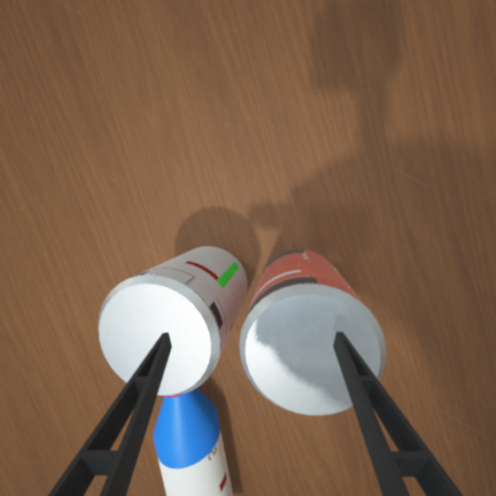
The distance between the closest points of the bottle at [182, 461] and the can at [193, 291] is 4.2 centimeters.
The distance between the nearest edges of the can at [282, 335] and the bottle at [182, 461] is 8.7 centimeters.
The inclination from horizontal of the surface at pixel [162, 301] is 0 degrees.
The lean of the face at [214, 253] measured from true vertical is 0 degrees.
